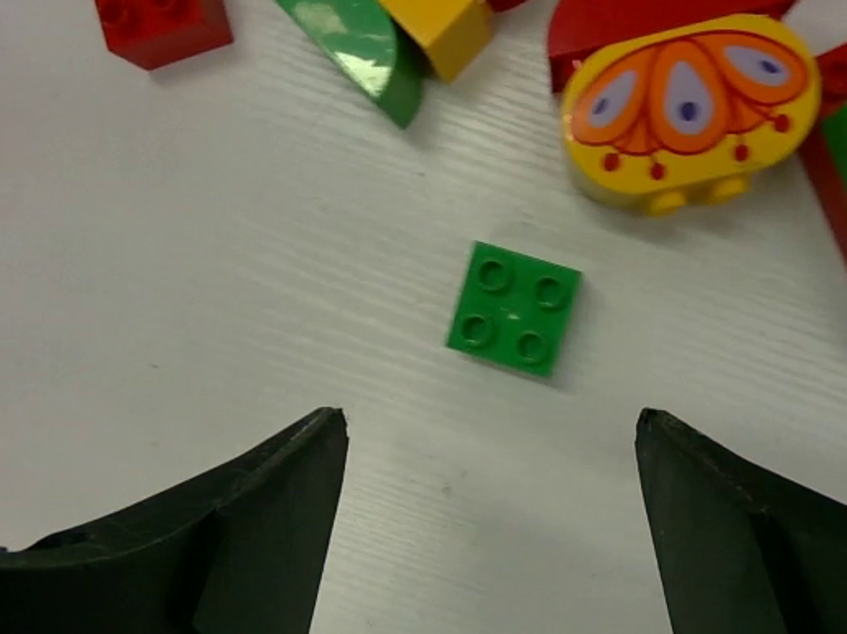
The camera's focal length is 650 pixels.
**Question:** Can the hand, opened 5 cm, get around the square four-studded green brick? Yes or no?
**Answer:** Yes

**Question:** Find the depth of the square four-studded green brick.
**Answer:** Approximately 17.8 cm

